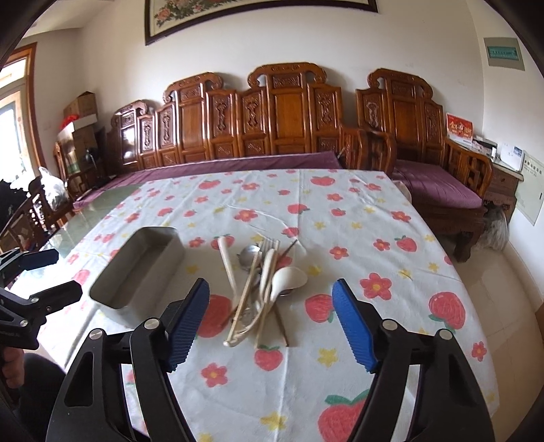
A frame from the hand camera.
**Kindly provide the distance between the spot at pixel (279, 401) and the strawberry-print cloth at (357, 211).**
~43.4 centimetres

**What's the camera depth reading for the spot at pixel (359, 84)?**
~106.9 centimetres

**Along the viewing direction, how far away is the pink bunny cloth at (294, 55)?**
I don't see a pink bunny cloth.

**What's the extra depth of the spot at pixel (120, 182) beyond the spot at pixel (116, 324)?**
~107.8 centimetres

